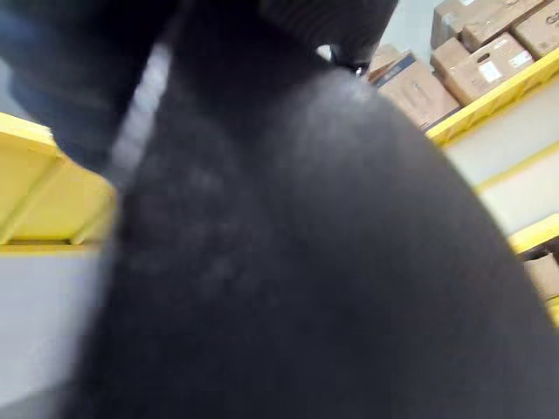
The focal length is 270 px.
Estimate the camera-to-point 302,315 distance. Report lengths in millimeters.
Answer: 44
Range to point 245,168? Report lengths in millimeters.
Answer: 47
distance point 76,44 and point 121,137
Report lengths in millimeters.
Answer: 21
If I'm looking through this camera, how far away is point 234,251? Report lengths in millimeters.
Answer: 47
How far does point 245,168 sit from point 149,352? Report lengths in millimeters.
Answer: 41
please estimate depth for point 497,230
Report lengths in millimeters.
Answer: 63
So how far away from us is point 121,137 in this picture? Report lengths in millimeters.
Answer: 52
